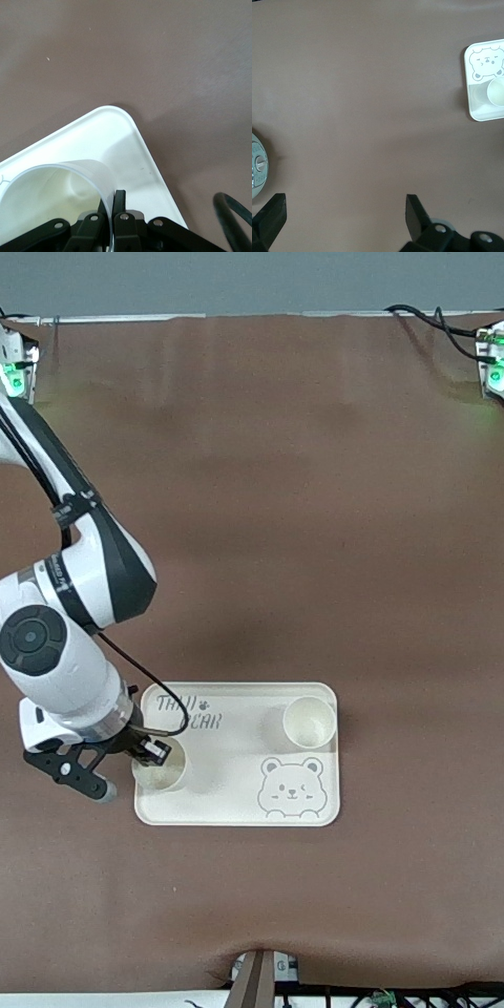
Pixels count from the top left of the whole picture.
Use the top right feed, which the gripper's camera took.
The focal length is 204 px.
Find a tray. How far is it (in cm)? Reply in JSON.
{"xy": [475, 108], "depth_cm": 59.0}
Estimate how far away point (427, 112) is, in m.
0.598
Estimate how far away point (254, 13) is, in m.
0.571
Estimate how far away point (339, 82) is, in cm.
59.0
